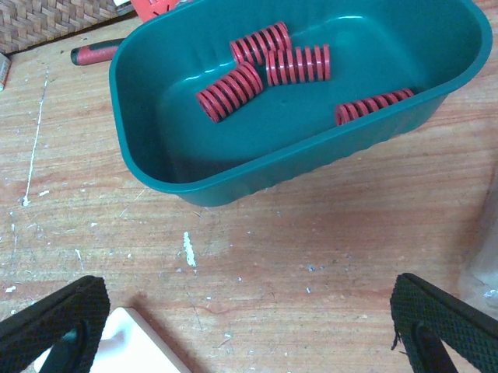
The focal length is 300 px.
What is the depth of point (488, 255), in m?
0.18
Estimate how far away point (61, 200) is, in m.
0.27
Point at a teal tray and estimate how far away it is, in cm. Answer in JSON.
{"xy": [424, 46], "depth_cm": 23.2}
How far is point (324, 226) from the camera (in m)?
0.22
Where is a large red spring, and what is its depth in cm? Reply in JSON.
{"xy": [237, 87], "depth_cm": 24.8}
